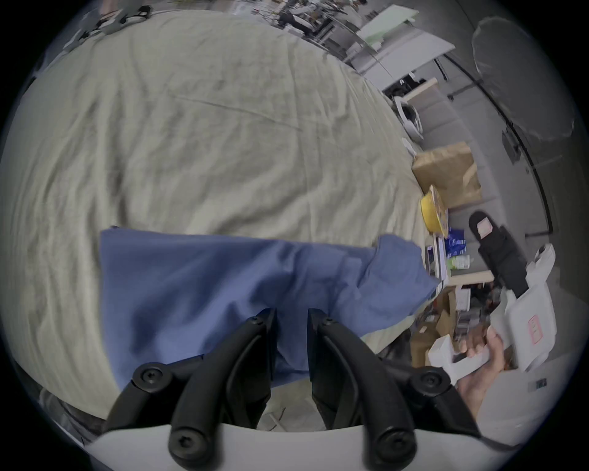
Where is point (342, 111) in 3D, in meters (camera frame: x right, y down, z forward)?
(0.113, -0.293, 0.331)

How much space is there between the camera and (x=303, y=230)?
0.195m

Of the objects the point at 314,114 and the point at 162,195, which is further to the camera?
the point at 314,114

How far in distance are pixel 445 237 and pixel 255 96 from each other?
0.657 m

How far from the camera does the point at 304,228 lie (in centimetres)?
19.6

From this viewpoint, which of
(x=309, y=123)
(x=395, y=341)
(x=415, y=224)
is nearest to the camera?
(x=309, y=123)

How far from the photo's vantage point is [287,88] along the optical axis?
248mm

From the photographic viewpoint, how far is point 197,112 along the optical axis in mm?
151

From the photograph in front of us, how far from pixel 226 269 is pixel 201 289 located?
27 millimetres

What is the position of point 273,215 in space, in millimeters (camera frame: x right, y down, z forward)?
(-21, -21, 178)

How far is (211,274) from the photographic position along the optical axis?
12.7 centimetres

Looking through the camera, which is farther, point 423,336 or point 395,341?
point 423,336

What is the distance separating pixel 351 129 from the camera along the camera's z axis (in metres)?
0.326

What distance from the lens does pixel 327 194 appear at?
23.0 cm

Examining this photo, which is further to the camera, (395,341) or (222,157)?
(395,341)

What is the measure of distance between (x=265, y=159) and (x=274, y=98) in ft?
0.456

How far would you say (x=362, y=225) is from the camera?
0.259 m

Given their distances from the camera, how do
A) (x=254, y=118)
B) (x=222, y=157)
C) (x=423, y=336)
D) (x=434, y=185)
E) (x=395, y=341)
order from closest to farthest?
1. (x=222, y=157)
2. (x=254, y=118)
3. (x=395, y=341)
4. (x=434, y=185)
5. (x=423, y=336)

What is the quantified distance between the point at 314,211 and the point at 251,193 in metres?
0.080

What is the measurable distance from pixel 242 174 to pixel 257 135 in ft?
0.209

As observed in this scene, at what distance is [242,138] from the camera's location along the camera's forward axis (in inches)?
6.97

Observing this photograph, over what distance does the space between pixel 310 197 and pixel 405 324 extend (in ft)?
1.064

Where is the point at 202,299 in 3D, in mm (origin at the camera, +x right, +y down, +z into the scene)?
(-73, 50, 121)
